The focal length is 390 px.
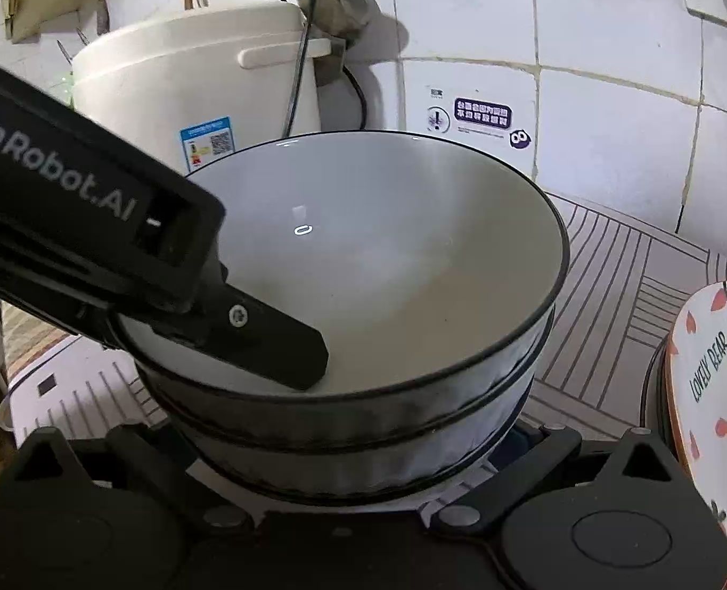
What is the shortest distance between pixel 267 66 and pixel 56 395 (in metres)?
0.305

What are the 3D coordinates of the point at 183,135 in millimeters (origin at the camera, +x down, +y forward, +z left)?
(-131, 281, 144)

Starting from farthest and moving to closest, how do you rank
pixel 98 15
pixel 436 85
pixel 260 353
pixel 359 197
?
pixel 98 15, pixel 436 85, pixel 359 197, pixel 260 353

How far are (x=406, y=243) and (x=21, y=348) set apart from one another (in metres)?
0.310

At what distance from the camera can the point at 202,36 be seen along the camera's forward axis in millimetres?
251

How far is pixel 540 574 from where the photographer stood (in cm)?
3.8

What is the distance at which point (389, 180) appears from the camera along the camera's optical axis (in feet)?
0.472

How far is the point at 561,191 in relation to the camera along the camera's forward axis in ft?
1.107

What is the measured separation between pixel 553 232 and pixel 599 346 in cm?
12.3

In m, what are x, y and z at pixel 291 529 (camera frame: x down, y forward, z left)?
(0.035, 0.052, 0.011)

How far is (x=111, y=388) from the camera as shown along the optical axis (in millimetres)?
190

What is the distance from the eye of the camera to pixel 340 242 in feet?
0.486

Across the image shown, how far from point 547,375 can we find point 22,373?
339 mm

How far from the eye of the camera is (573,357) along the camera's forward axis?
18.0cm

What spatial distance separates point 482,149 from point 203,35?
28.2 cm

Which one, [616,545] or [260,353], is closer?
[616,545]

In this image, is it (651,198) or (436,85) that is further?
(436,85)

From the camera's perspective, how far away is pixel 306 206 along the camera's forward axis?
0.146 m

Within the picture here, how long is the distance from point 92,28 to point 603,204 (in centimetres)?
139.2

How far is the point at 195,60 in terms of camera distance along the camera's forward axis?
25.6 cm

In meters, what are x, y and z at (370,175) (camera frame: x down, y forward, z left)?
(-0.045, 0.145, -0.003)

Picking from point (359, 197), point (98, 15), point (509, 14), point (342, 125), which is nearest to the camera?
point (359, 197)

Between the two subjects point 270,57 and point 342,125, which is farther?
point 342,125
